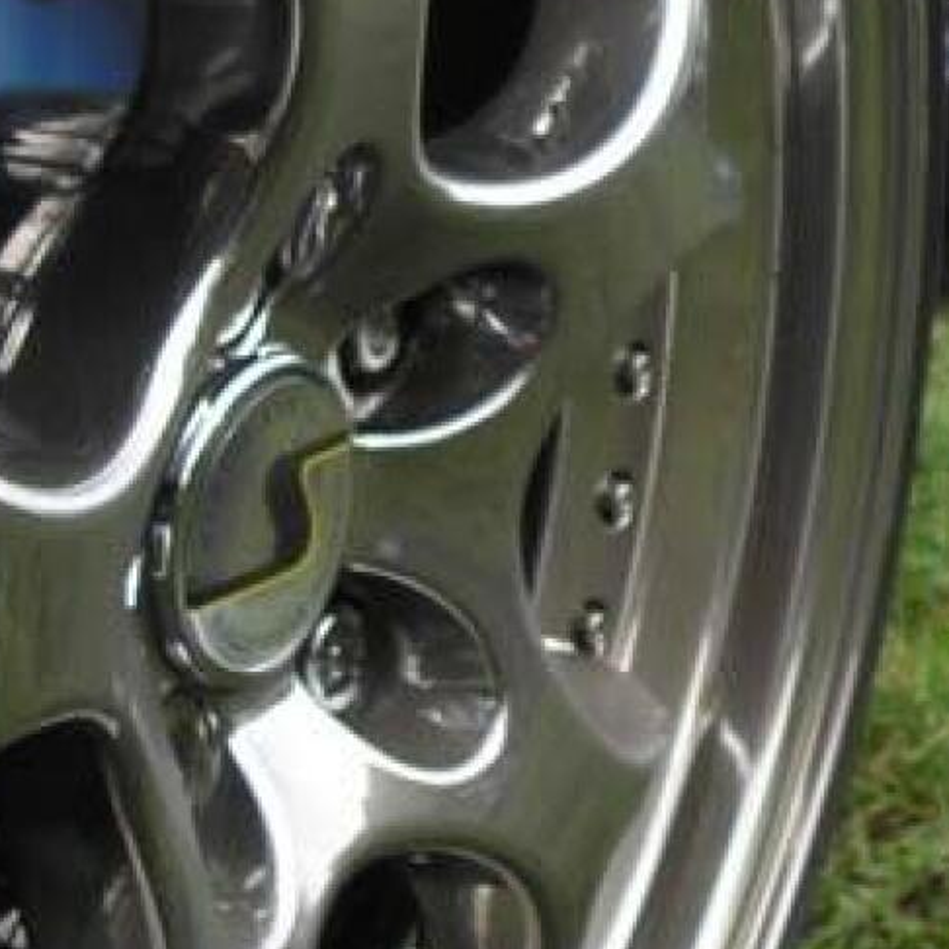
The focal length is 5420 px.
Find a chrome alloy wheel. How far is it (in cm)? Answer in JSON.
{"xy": [284, 500], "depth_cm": 104.8}
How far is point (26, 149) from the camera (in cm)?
105.8
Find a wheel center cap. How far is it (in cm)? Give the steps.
Pixel: (254, 522)
Edges: (217, 682), (291, 358)
Size in pixels = √((291 − 217)² + (682 − 358)²) = 332 px
Physical size ≈ 6.4 cm
Depth = focal length × physical size ÷ size in pixels = 5420 × 6.4 ÷ 332 = 104.5 cm
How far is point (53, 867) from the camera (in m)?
1.038
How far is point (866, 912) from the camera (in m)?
1.470
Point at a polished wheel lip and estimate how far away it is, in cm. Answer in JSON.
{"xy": [809, 537], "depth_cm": 125.2}
